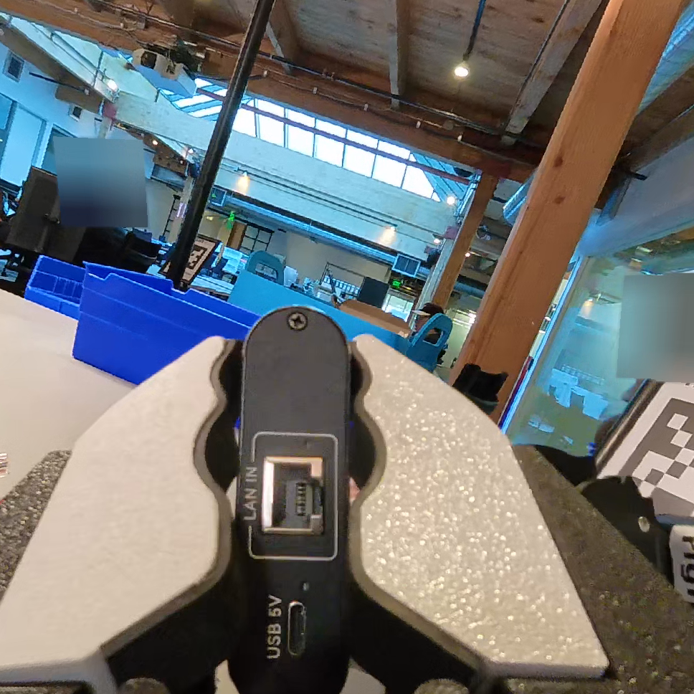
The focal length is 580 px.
The range from the camera to the point at (x=427, y=497) is 8.4 cm.
The actual distance between the point at (x=79, y=520) and the point at (x=591, y=537) is close to 7.0 cm.
The range from the camera to the point at (x=647, y=644) is 6.6 cm.
The point at (x=79, y=520) and the point at (x=72, y=410) differ in depth, and the closer of them is the point at (x=79, y=520).
From where the picture was taken, the point at (x=11, y=437) is about 35.4 cm away.
